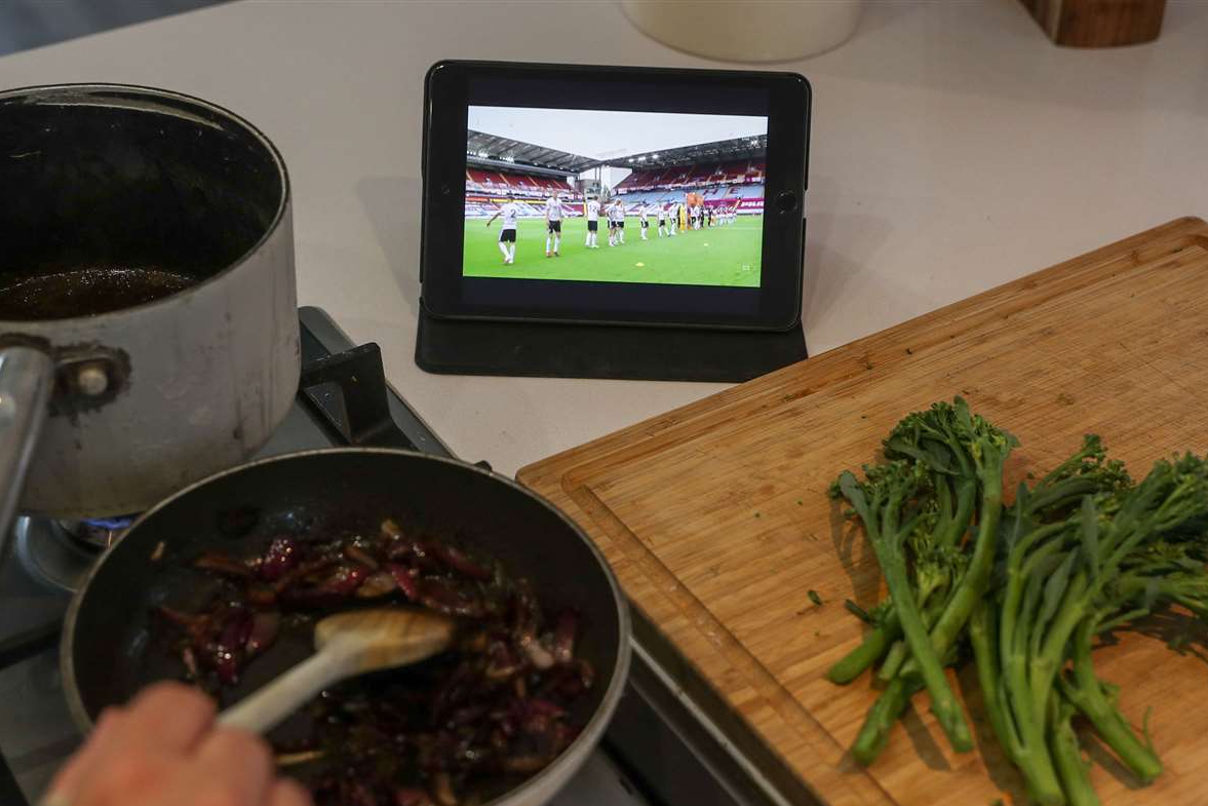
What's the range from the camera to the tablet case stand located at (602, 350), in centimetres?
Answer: I'd estimate 130.8 cm.
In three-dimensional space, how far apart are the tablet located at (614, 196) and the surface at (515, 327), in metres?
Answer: That's roughly 0.090 m.
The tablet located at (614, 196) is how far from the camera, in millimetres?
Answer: About 1293 mm.
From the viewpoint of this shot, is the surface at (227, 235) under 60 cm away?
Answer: no
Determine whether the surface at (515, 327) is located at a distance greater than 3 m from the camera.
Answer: no
